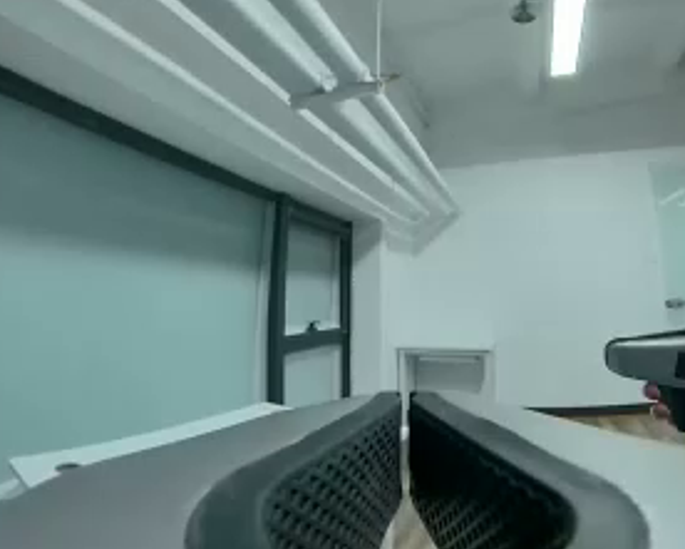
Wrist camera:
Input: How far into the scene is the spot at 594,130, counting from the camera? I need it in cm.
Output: 314.6 centimeters
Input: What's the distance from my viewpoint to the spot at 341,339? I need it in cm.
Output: 306.3 centimeters
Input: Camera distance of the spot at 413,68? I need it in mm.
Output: 3240 millimeters
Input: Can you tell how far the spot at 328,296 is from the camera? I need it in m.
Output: 2.975 meters
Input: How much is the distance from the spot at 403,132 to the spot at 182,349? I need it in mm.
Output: 1553 millimeters
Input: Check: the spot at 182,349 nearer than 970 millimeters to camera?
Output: No
